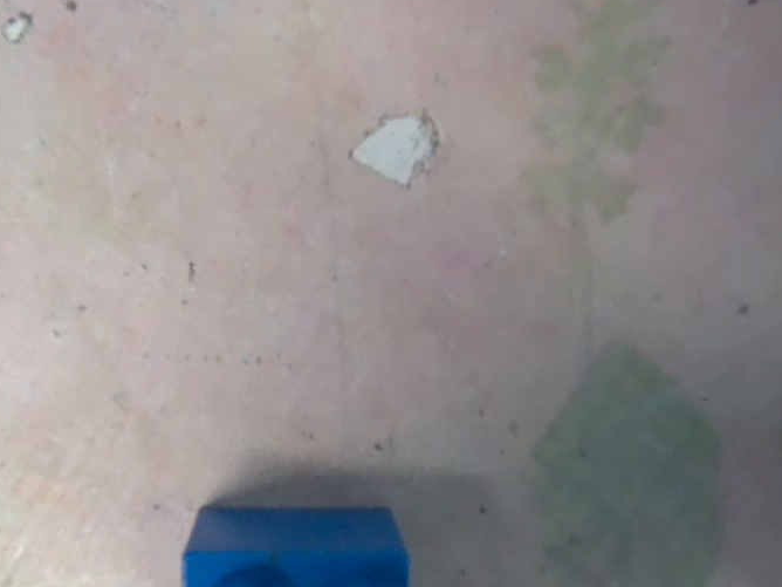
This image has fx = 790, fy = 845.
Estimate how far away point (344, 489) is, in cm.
12.9
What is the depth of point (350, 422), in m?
0.128
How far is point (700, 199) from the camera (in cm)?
12.5
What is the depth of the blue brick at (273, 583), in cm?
10.6
